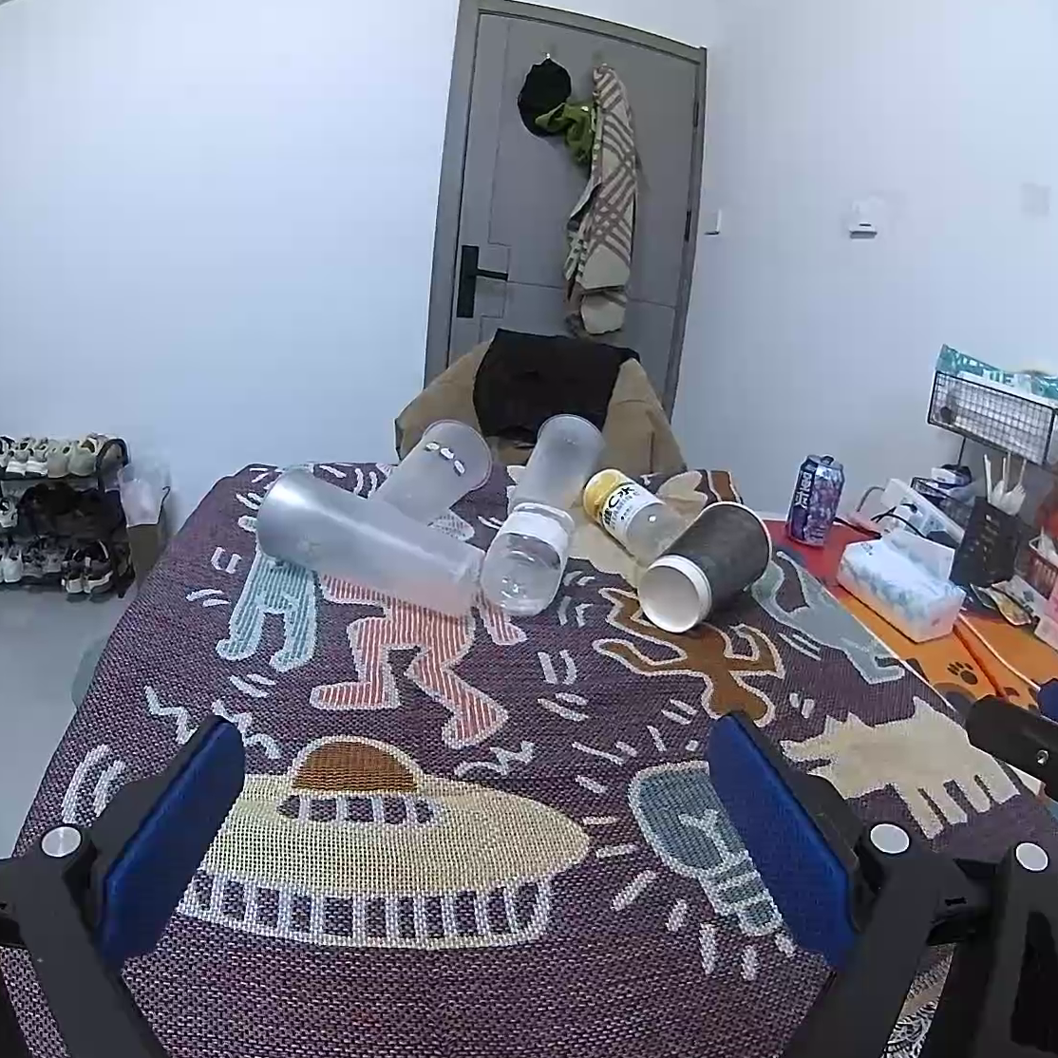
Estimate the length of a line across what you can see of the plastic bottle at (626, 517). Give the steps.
Real size ~ 5.9 cm
Edge pixels: (612, 536), (647, 491)
Apparent size = sqrt((647 - 612)**2 + (536 - 491)**2) = 57 px
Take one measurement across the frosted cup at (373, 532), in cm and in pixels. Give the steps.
Real size ~ 7.0 cm
Edge pixels: (357, 582), (384, 502)
Apparent size = sqrt((384 - 357)**2 + (582 - 502)**2) = 84 px
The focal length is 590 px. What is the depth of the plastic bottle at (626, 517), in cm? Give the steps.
Depth = focal length * real size / apparent size = 590 * 5.9 / 57 = 61.1 cm
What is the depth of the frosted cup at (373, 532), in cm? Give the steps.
Depth = focal length * real size / apparent size = 590 * 7.0 / 84 = 49.2 cm
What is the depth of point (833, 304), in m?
1.139
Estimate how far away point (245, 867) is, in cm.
23.4
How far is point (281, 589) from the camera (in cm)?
47.2
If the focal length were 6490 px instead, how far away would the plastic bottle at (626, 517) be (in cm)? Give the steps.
Depth = focal length * real size / apparent size = 6490 * 5.9 / 57 = 671.8 cm
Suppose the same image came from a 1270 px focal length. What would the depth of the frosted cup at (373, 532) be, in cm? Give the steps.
Depth = focal length * real size / apparent size = 1270 * 7.0 / 84 = 105.8 cm
